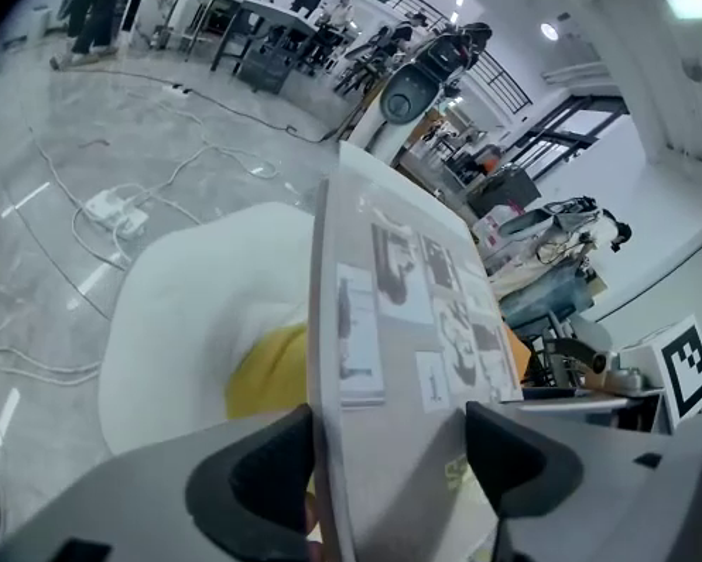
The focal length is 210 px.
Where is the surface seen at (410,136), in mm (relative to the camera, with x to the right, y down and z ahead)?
(440, -1194, 1542)

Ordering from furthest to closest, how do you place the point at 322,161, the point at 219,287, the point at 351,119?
1. the point at 351,119
2. the point at 322,161
3. the point at 219,287

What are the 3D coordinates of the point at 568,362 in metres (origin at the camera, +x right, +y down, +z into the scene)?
(0.857, 0.310, 0.547)

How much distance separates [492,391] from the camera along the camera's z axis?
106mm

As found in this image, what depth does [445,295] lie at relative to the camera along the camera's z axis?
122 mm

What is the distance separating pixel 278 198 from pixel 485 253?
1749 millimetres

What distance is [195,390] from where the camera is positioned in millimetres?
221

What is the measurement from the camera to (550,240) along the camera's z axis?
43.95 inches

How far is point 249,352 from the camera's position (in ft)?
0.91

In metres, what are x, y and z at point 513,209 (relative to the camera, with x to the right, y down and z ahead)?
(1.524, -0.735, 1.664)

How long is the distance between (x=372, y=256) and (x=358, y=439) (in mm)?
85

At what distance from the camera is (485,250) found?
1.73 meters

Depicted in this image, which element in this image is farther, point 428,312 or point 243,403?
point 243,403

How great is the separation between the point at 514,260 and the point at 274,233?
70.78 inches

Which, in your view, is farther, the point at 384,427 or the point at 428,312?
the point at 428,312

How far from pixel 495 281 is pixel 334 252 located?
73.99 inches

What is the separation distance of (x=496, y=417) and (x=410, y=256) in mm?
94

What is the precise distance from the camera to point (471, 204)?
2461mm

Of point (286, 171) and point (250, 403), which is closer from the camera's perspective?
point (250, 403)

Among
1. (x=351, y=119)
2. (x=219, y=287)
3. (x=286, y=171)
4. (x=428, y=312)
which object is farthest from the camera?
(x=351, y=119)

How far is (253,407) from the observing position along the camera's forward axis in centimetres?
22.3

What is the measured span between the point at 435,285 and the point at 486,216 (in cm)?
226.0

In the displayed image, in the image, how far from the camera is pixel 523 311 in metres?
1.36
